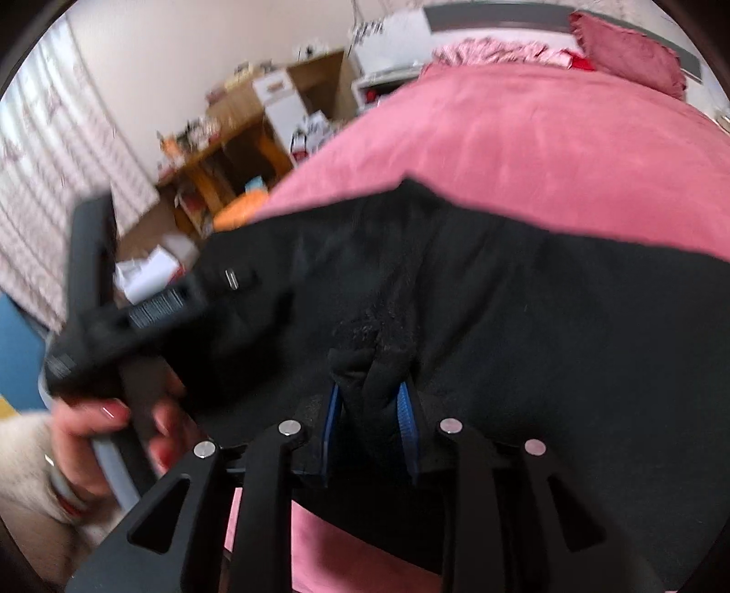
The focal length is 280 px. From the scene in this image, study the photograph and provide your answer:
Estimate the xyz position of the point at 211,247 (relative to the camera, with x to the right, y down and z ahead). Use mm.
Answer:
(-203, -76, 322)

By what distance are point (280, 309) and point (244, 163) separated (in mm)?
1540

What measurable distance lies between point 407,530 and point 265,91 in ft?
5.338

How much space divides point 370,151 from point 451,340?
35.2cm

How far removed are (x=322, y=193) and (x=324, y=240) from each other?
0.482ft

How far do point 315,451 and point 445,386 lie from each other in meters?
0.076

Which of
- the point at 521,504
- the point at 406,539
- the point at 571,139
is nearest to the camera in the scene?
the point at 521,504

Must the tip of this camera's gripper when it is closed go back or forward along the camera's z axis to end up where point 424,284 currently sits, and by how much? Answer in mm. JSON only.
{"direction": "forward", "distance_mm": 30}

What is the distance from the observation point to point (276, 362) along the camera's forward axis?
175mm

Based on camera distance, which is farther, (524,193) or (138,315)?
(524,193)

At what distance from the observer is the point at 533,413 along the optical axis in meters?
0.101

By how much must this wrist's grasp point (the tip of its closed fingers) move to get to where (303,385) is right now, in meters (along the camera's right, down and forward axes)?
(-0.038, 0.011, 0.031)

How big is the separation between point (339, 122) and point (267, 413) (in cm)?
212.8

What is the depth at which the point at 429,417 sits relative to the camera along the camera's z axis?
81 mm

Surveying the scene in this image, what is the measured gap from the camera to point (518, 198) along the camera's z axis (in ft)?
0.710

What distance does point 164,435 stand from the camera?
0.123m

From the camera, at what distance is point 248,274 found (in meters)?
0.146

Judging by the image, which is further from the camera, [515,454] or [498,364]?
[498,364]

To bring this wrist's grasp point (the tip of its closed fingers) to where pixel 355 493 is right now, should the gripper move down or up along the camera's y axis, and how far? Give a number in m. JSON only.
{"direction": "down", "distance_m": 0.051}

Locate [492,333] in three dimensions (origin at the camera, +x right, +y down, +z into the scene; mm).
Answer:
(62, 14, 127)

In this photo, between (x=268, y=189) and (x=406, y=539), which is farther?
(x=268, y=189)

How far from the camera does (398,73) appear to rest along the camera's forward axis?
1184 mm

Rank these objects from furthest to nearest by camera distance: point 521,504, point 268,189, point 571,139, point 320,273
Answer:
point 268,189
point 571,139
point 320,273
point 521,504

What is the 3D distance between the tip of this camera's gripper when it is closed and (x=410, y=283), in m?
0.067

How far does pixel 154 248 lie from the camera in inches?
44.44

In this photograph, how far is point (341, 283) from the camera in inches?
7.73

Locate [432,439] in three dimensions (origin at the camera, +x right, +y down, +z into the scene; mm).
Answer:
(19, 38, 72)
